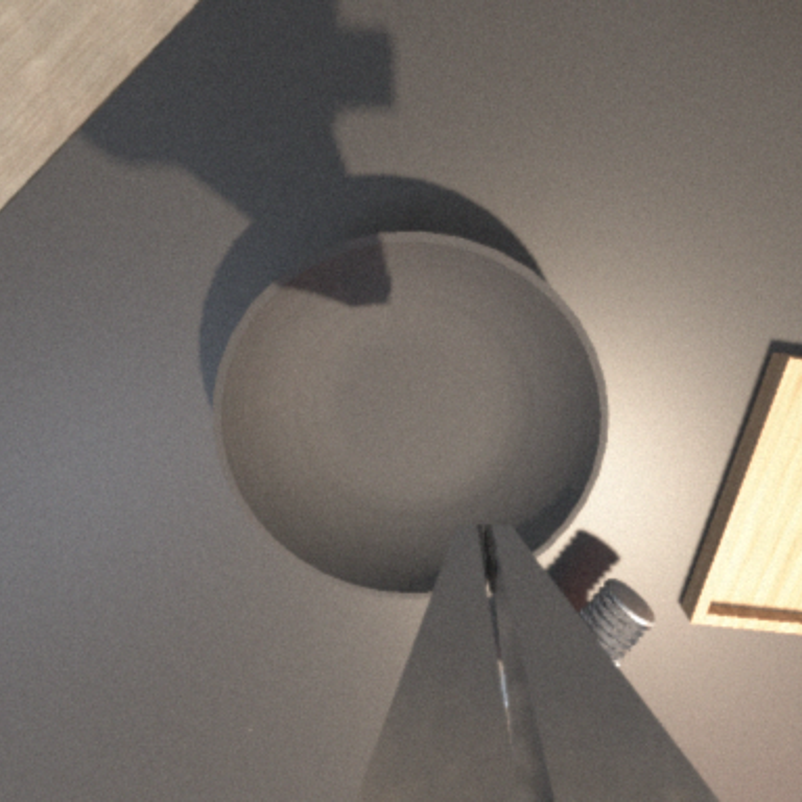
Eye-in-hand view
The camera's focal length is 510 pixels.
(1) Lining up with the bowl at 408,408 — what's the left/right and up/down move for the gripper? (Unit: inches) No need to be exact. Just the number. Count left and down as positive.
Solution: +1, +0
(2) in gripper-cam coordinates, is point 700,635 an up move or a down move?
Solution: down
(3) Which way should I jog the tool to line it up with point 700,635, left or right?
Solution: right
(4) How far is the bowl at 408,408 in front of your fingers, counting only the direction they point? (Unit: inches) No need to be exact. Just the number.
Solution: 3
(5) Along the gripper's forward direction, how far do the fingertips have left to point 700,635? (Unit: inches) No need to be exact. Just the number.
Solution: 4
